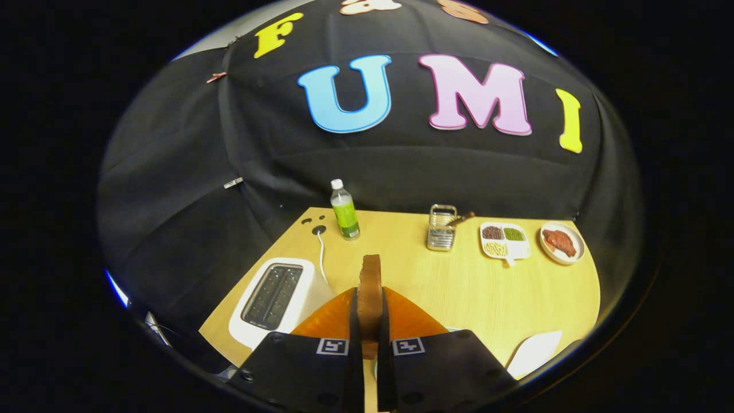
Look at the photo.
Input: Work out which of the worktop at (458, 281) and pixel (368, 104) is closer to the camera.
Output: worktop at (458, 281)
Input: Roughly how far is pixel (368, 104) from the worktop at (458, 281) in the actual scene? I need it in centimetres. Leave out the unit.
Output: 64.6
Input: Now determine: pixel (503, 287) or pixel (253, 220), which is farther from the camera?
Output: pixel (253, 220)
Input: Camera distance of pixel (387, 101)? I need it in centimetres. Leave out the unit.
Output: 49.4
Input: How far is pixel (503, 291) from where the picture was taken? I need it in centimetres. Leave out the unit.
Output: 33.3
